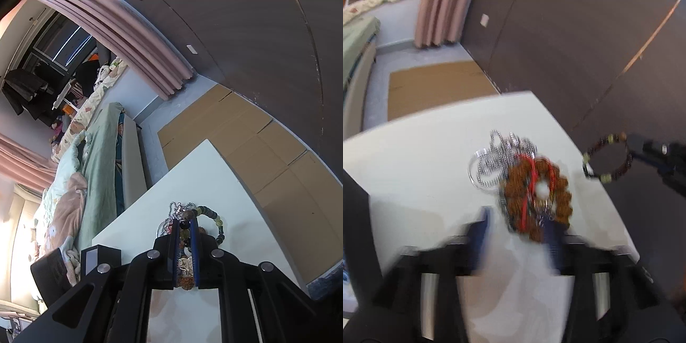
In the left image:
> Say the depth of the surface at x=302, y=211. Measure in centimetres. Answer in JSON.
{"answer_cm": 43.8}
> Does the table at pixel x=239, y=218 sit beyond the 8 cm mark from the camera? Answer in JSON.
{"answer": true}
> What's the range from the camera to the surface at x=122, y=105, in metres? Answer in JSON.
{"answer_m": 1.592}
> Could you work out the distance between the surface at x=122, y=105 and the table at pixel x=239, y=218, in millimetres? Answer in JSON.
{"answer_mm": 1721}
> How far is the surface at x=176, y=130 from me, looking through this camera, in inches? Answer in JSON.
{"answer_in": 48.7}
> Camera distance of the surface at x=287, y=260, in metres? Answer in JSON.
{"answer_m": 0.122}
